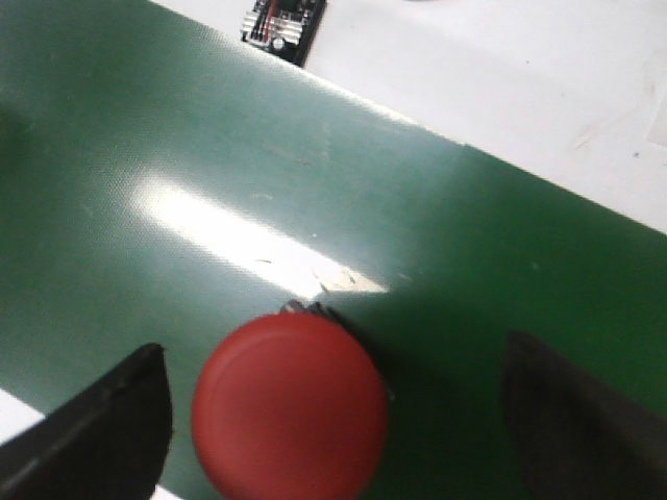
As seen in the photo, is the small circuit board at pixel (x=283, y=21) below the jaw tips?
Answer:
No
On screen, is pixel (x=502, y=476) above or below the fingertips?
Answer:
Below
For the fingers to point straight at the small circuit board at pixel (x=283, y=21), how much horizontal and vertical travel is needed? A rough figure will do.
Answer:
Left: 0.03 meters / up: 0.08 meters
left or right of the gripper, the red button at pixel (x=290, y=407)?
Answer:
Left
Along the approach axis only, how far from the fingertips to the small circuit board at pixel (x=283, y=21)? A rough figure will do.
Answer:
About 0.18 meters
